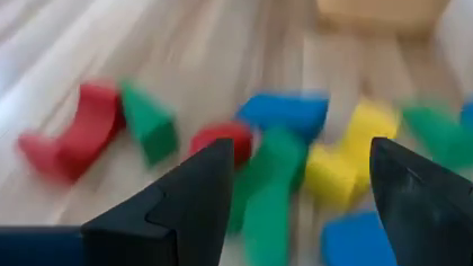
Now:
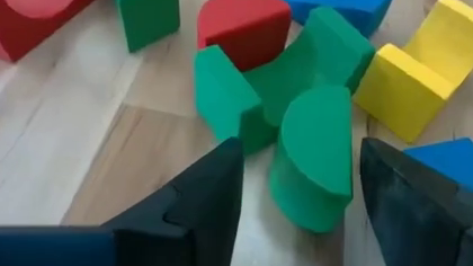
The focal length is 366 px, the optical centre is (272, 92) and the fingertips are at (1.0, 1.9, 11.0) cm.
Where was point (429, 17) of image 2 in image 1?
[351, 121]
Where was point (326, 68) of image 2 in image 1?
[275, 171]
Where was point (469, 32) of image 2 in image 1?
[377, 130]
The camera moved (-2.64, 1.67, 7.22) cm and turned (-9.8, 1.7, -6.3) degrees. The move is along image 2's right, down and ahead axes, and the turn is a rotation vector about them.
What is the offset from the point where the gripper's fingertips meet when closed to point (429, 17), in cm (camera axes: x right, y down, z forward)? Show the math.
Match in image 1: (351, 121)
Lens distortion: small
With the camera's turn undone = (351, 121) rotated by (9.8, -1.7, 6.3) degrees = (339, 66)
Disparity in x = 339 − 429 = -90 px
Pixels from centre = 339 − 272 = 67 px
Depth = (focal length × move right − pixels from centre × move ahead) / disparity = (366 × (-2.64) − 67 × 7.22) / (-90) = (-966.24 − 483.74) / (-90) = -1449.98 / (-90) = 16.1 cm
Right of the camera = (x − centre x) × depth / focal length = (429 − 272) × 16.1 / 366 = 6.9 cm
Down from the camera = (y − centre y) × depth / focal length = (17 − 92) × 16.1 / 366 = -3.3 cm
Offset = (right, down, depth) − fingertips = (6.9, -3.3, 16.1) − (1.0, 1.9, 11.0) = (5.9, -5.2, 5.1) cm
Is that point where the fingertips would close? no
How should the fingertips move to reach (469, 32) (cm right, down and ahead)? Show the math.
Match in image 1: (377, 130)
Lens distortion: small
With the camera's turn undone = (377, 130) rotated by (9.8, -1.7, 6.3) degrees = (363, 78)
Disparity in x = 363 − 469 = -106 px
Pixels from centre = 363 − 272 = 91 px
Depth = (focal length × move right − pixels from centre × move ahead) / disparity = (366 × (-2.64) − 91 × 7.22) / (-106) = (-966.24 − 657.02) / (-106) = -1623.26 / (-106) = 15.3 cm
Right of the camera = (x − centre x) × depth / focal length = (469 − 272) × 15.3 / 366 = 8.2 cm
Down from the camera = (y − centre y) × depth / focal length = (32 − 92) × 15.3 / 366 = -2.5 cm
Offset = (right, down, depth) − fingertips = (8.2, -2.5, 15.3) − (1.0, 1.9, 11.0) = (7.2, -4.4, 4.3) cm
Is that point where the fingertips would close? no
